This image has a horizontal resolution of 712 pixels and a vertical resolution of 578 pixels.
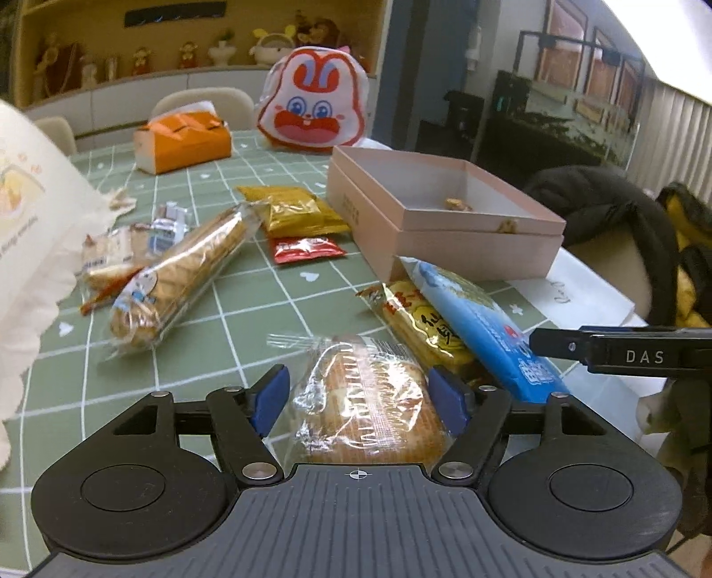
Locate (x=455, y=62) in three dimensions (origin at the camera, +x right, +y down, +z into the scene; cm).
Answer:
(77.3, -182.4, 208.3)

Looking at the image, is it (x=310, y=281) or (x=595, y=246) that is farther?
(x=595, y=246)

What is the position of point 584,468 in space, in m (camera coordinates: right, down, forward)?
(0.049, 0.038, 0.052)

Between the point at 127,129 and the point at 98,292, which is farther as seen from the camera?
the point at 127,129

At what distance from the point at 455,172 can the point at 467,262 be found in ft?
0.731

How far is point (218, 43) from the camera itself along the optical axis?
1095 mm

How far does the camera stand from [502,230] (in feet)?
0.866

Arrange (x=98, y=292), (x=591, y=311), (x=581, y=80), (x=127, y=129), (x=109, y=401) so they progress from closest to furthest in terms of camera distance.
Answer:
(x=109, y=401)
(x=98, y=292)
(x=591, y=311)
(x=127, y=129)
(x=581, y=80)

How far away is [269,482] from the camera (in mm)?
57

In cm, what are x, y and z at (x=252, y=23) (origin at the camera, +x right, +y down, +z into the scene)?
(-48.3, -125.4, 110.8)

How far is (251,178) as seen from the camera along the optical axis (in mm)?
437

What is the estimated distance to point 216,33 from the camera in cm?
106.7

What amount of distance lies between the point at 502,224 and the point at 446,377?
0.616 feet

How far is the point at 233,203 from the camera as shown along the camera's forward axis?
0.358 m

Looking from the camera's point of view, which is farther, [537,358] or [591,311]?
[591,311]

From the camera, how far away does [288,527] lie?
0.148ft

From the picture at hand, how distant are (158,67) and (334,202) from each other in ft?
4.624

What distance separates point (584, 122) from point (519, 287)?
2.119 metres

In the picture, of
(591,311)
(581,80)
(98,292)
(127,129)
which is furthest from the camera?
(581,80)

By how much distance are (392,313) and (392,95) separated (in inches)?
127.94

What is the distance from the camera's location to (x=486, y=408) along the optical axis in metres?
0.086

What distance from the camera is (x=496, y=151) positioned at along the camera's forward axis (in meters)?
2.031

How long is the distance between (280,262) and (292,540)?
240mm
